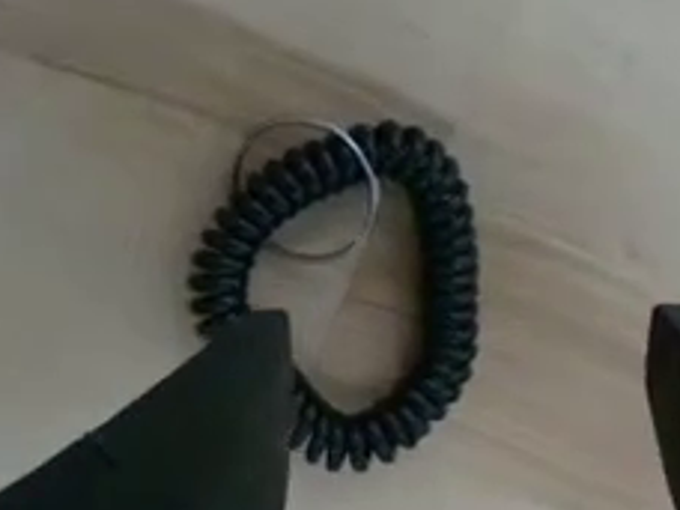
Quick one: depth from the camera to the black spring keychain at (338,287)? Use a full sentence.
Relative to the camera, the black spring keychain at (338,287) sits at a depth of 167 mm.
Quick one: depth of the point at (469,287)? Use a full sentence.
Relative to the camera, the point at (469,287) sits at a depth of 163 mm.
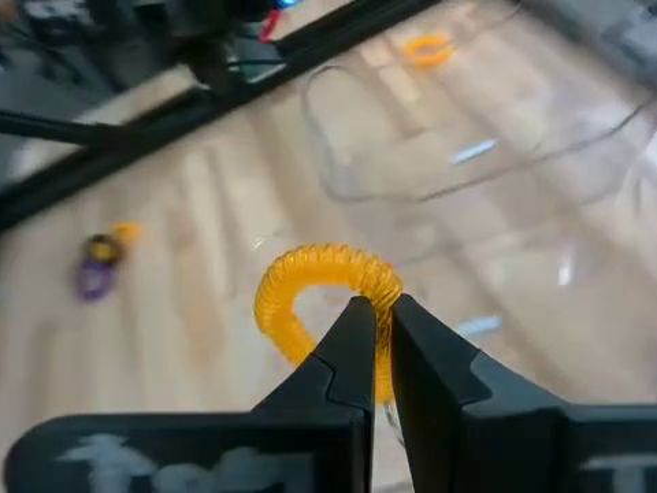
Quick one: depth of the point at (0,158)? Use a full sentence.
Relative to the camera, the point at (0,158) sits at a depth of 665 mm.
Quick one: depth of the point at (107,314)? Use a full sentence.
Relative to the camera, the point at (107,314) sits at a depth of 467 mm.
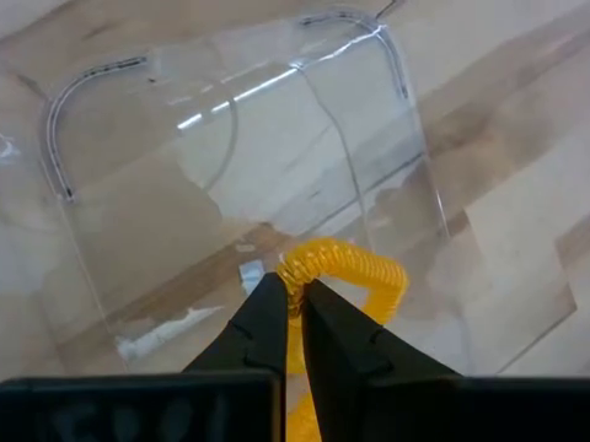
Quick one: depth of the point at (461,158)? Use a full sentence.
Relative to the camera, the point at (461,158) sits at a depth of 194 mm.
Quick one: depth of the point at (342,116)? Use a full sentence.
Relative to the camera, the point at (342,116) sits at a depth of 168 mm.
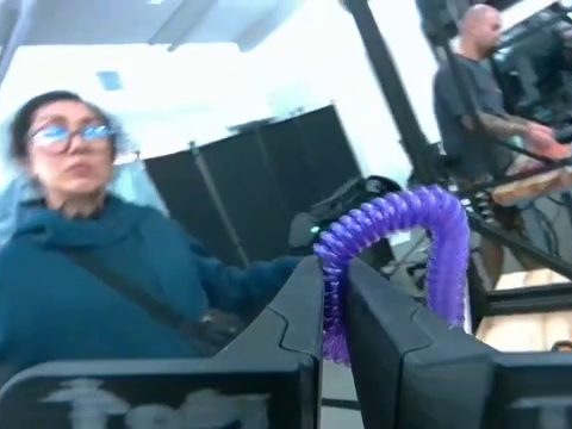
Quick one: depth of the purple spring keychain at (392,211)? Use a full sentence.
Relative to the camera, the purple spring keychain at (392,211) sits at a depth of 101 mm.
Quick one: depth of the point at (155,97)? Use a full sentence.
Relative to the camera, the point at (155,97) sits at a depth of 3737 mm.
